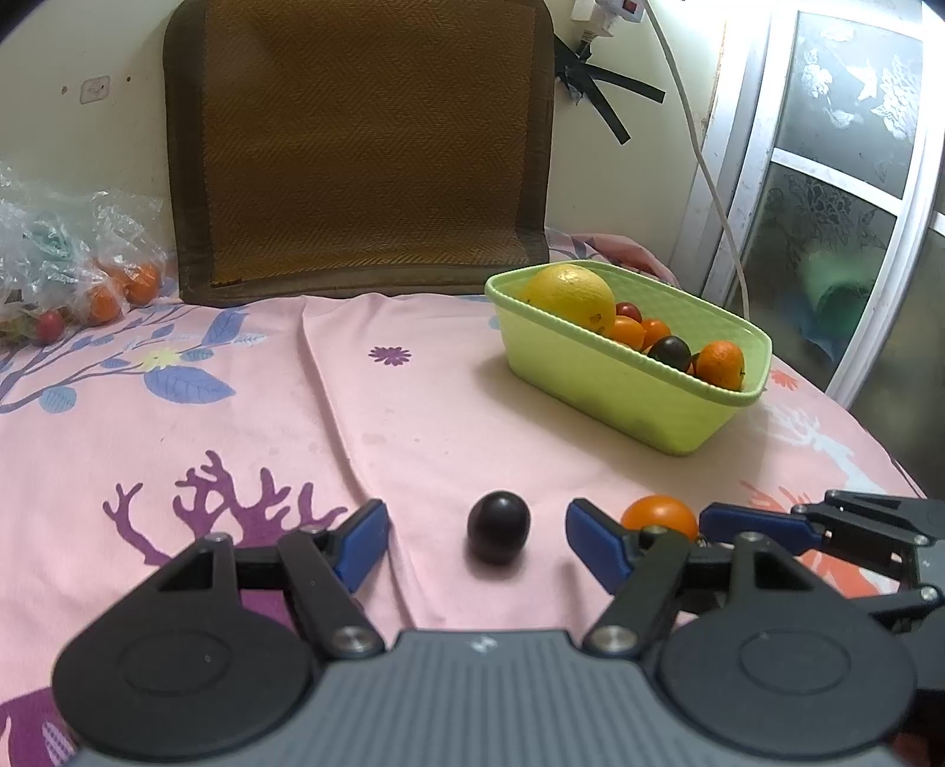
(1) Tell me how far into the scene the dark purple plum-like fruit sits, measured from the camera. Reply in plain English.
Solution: The dark purple plum-like fruit is at a depth of 6 in.
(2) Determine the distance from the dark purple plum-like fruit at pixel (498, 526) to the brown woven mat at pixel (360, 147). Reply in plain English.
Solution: The dark purple plum-like fruit and the brown woven mat sit about 14 in from each other.
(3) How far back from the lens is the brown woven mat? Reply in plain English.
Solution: The brown woven mat appears at a camera distance of 13 in.
